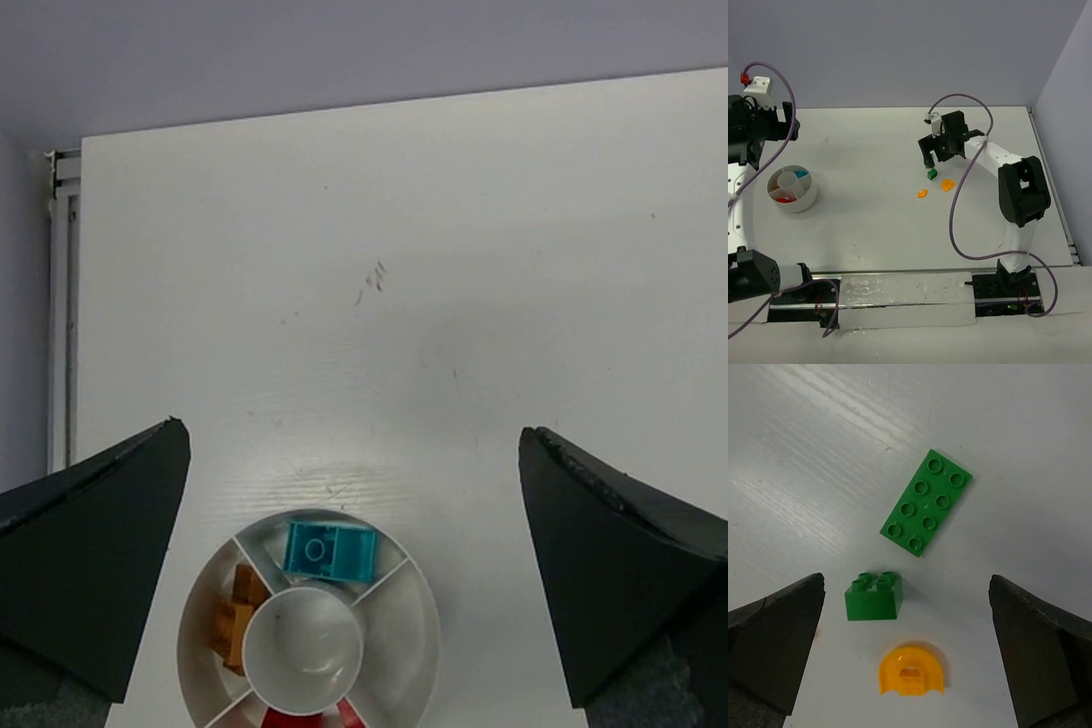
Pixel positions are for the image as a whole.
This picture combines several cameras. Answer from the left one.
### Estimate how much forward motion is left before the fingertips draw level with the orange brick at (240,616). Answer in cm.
2.3 cm

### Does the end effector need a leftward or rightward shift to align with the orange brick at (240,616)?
left

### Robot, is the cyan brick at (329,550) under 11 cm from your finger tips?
no

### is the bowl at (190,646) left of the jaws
yes

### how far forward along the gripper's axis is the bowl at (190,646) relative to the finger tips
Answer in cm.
0.9 cm

